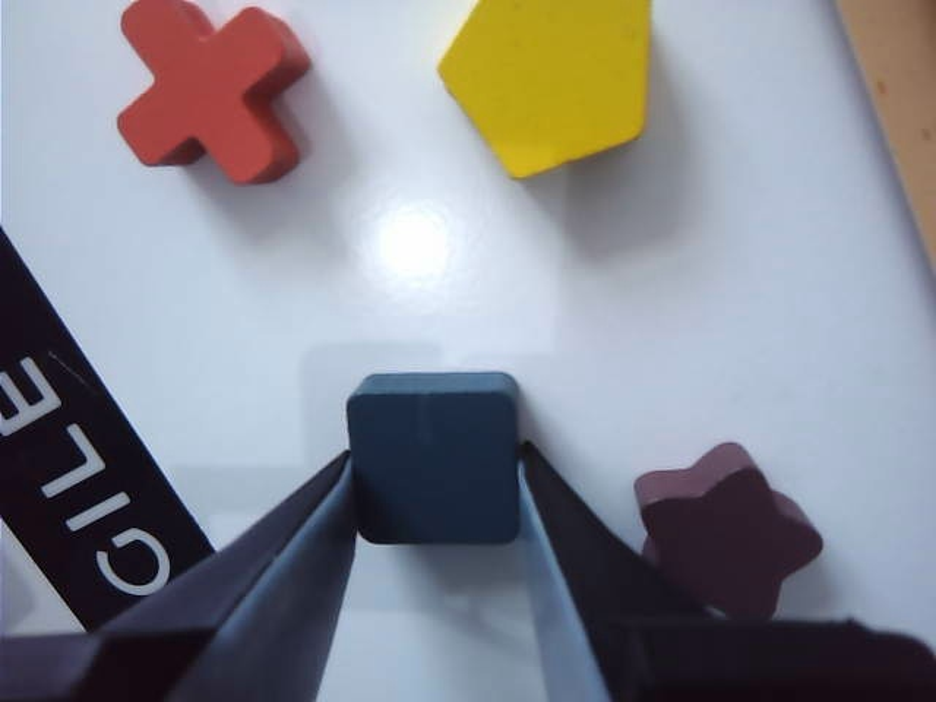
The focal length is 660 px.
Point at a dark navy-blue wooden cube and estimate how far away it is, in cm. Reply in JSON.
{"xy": [433, 435], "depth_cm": 11.3}
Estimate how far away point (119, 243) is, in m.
0.14
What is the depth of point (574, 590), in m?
0.07
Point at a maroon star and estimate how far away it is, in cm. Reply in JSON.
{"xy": [729, 537], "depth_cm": 13.1}
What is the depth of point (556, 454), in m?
0.14
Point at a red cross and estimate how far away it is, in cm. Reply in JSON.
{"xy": [220, 79], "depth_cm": 11.7}
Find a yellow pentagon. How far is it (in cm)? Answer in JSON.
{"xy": [547, 73], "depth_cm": 11.2}
